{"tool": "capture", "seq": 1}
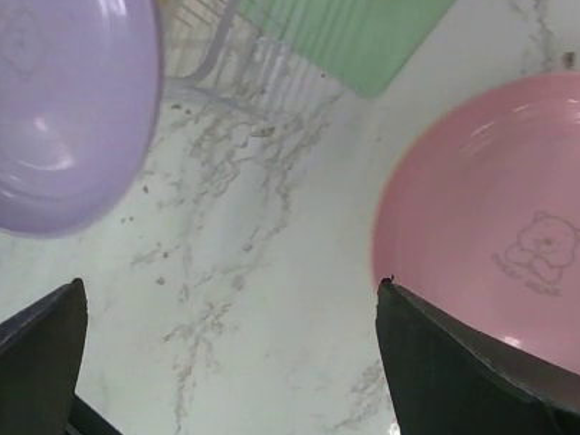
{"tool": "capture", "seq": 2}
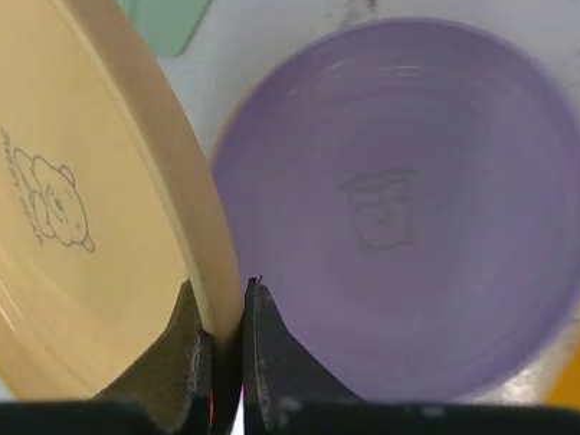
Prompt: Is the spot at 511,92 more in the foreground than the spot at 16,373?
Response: nope

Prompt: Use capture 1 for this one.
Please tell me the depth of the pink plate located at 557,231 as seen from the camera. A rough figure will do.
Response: 347 mm

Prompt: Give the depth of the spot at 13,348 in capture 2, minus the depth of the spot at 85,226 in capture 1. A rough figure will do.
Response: -41 mm

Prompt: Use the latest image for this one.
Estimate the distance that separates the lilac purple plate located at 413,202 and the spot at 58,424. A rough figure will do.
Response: 296 mm

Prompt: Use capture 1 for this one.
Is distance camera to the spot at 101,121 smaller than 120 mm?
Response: nope

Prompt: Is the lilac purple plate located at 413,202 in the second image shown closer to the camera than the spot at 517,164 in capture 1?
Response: yep

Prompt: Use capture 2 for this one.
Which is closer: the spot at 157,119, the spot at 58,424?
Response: the spot at 58,424

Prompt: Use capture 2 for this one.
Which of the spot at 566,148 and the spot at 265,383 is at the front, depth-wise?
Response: the spot at 265,383

